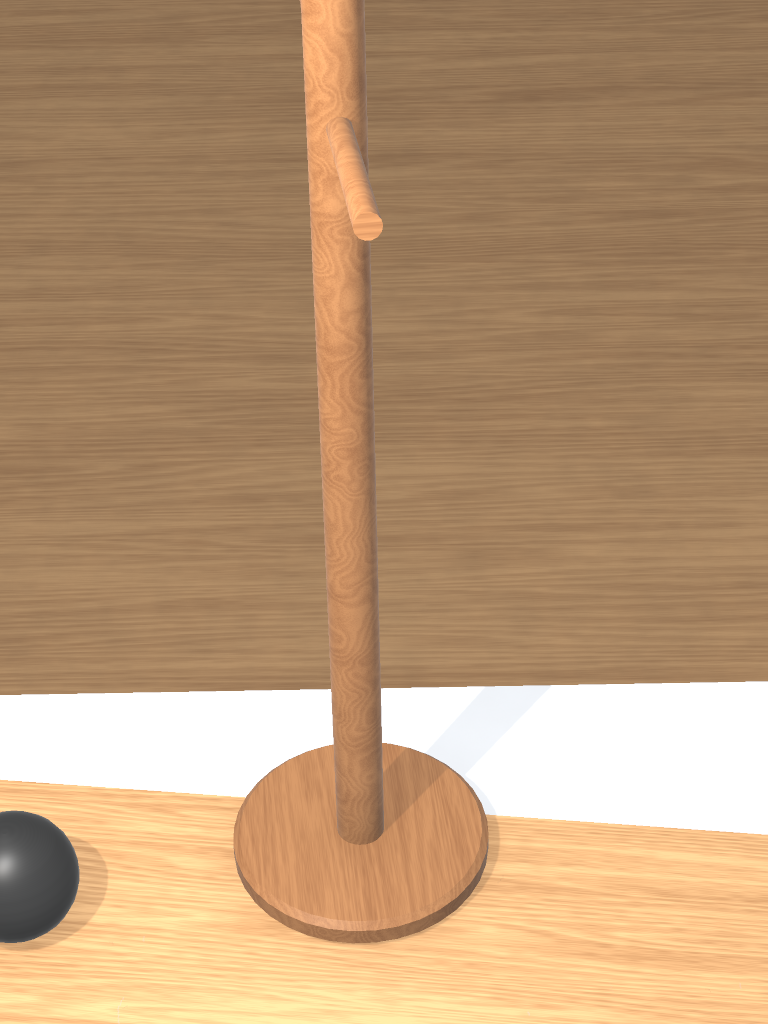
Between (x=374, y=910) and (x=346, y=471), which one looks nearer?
(x=346, y=471)

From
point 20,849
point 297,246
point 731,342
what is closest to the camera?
point 20,849

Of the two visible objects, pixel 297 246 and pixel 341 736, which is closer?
pixel 341 736

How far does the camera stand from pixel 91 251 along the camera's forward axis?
9.567 ft

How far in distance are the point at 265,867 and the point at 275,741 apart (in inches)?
3.83

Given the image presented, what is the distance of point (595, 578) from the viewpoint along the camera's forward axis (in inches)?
92.11

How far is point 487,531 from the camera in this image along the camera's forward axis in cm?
240.9

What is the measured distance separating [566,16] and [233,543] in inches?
58.12

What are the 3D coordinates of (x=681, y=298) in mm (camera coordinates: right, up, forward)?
(402, 288, 2795)

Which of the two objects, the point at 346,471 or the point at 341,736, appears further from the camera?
the point at 341,736

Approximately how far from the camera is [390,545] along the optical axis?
7.847 feet

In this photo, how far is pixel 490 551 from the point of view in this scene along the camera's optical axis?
2.380 meters

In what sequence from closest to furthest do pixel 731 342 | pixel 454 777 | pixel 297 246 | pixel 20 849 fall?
pixel 20 849 < pixel 454 777 < pixel 731 342 < pixel 297 246

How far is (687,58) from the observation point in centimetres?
335.8

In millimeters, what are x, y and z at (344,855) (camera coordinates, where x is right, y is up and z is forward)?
(-18, -154, 925)

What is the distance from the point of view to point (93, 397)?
8.645ft

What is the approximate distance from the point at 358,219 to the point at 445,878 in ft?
1.256

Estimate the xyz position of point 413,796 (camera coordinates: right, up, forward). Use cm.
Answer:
(1.4, -13.1, 95.3)

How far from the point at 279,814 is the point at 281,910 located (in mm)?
55

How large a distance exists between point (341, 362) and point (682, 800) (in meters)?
0.319

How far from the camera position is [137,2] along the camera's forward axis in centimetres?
356.0

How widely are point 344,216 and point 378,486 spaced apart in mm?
1752

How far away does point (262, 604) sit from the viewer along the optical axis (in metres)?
2.314
